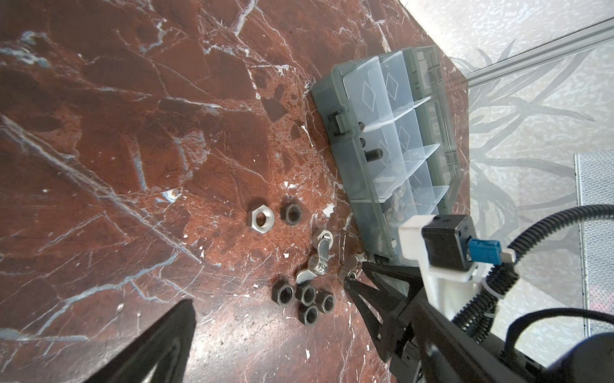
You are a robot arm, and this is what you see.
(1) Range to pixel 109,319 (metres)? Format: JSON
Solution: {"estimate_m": 0.147}
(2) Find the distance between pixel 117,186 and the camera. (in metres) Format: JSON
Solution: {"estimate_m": 0.152}
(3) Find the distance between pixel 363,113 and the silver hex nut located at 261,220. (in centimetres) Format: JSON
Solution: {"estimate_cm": 19.0}
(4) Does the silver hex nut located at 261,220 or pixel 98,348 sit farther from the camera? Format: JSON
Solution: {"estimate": "silver hex nut located at 261,220"}
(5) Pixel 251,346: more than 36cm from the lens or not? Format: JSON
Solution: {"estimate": false}
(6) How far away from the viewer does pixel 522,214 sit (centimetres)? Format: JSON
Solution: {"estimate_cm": 57.6}
